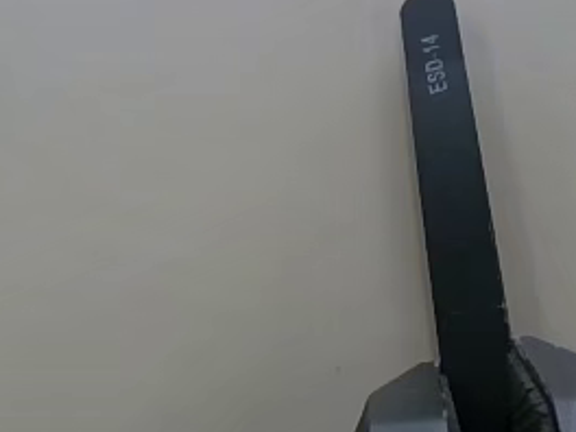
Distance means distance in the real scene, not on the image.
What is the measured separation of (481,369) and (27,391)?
2.13 inches

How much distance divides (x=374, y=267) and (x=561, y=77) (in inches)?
1.73

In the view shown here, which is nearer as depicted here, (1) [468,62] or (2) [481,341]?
(2) [481,341]

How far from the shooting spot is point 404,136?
12.4 centimetres

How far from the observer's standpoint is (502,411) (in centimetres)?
8.9

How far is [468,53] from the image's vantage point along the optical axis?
0.132 metres

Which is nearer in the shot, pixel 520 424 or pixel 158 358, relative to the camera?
pixel 520 424

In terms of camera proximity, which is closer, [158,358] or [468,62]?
[158,358]

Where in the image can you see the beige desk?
(31,210)

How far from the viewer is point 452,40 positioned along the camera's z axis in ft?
0.410

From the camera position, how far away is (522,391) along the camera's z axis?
0.082 metres

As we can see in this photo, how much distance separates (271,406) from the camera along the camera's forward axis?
0.102 m

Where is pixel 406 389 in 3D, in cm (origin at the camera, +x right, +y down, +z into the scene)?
(1.2, 1.7, 8.5)

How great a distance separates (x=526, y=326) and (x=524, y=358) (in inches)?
0.74

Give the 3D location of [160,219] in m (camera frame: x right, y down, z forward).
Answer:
(-0.017, 0.001, 0.118)

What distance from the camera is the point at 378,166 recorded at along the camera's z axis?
0.397 feet

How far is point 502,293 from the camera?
0.339 ft

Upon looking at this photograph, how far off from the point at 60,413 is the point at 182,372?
0.049ft
